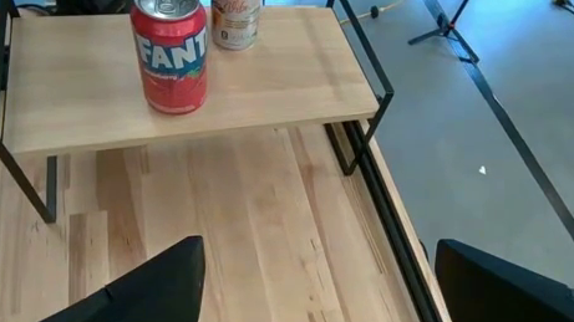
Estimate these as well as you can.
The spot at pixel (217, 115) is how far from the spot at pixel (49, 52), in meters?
The distance is about 0.201 meters.
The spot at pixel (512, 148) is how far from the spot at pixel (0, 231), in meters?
The distance is about 2.031 meters.
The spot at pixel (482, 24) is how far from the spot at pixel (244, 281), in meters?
The distance is about 2.547 meters.
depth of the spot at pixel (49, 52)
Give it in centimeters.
I'd estimate 45.7 centimeters.
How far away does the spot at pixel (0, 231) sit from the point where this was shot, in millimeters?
481 millimeters or so.
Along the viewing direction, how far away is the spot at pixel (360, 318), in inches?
Roughly 19.2 inches.
